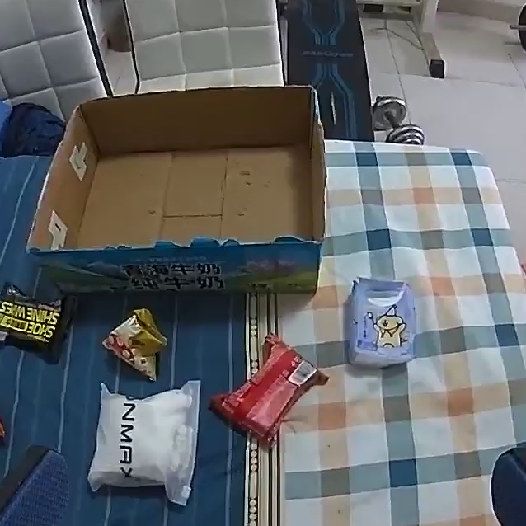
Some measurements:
From the camera's angle, does the red pack located at (267,396) head right if it's pushed at the pale blue tissue pack located at (382,321)?
Yes

After rotating the image 180 degrees, would the yellow snack pack located at (137,342) be shown higher than the white pack located at (145,439)?
No

Turn the photo upside down with a half-turn. Is the black wipes pack located at (25,321) then to the right or left of the yellow snack pack located at (137,342)?
Right

Suppose the pale blue tissue pack located at (382,321) slid a tiny bit left within the picture. Would its on-screen distance from the red pack located at (267,396) grow?
No

If you index the photo as a matrix with rows counted from the top, does the white pack located at (145,439) sit in a later row than the yellow snack pack located at (137,342)?
Yes

